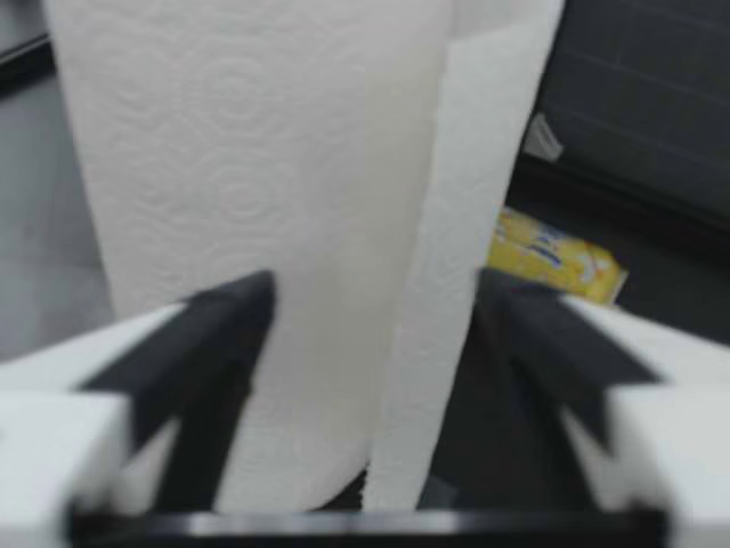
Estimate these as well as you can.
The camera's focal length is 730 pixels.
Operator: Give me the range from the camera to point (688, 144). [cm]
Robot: Roughly 58 centimetres.
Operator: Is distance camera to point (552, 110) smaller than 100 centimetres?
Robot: Yes.
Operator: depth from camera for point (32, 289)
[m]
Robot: Roughly 0.48 metres.
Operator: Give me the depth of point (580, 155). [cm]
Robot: Roughly 64 centimetres.
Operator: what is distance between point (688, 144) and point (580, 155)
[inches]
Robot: Roughly 4 inches.
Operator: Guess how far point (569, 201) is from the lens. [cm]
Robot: Roughly 60 centimetres.
